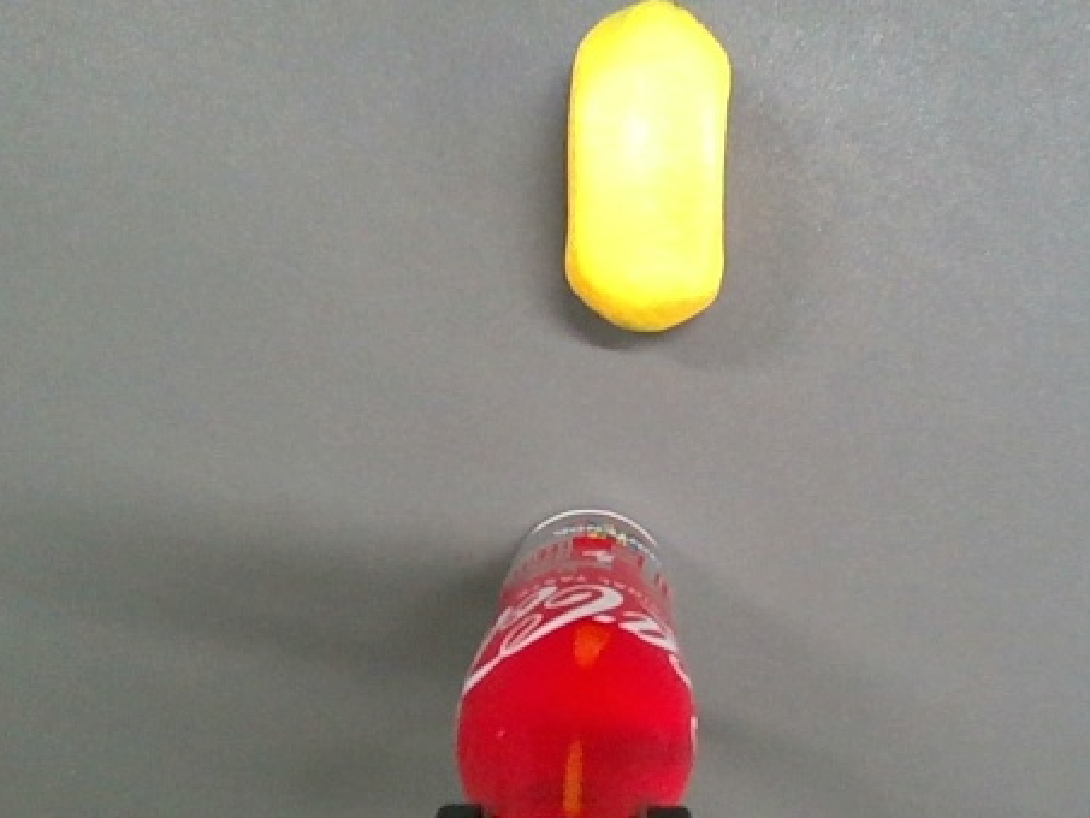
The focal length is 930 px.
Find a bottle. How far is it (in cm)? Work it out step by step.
Position in the image: (576, 701)
Opposite edges: (465, 790), (684, 790)
Size in the image = 684 - 465 = 219 px
Actual size ≈ 3.9 cm
Distance from the camera = focal length × actual size / size in the image = 930 × 3.9 / 219 = 16.6 cm
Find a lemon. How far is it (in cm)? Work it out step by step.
Position in the image: (650, 68)
Opposite edges: (569, 160), (723, 166)
Size in the image = √((723 - 569)² + (166 - 160)²) = 154 px
Actual size ≈ 3.9 cm
Distance from the camera = focal length × actual size / size in the image = 930 × 3.9 / 154 = 23.6 cm
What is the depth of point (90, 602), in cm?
30.5
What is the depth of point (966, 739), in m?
0.32
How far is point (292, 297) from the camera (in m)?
0.28
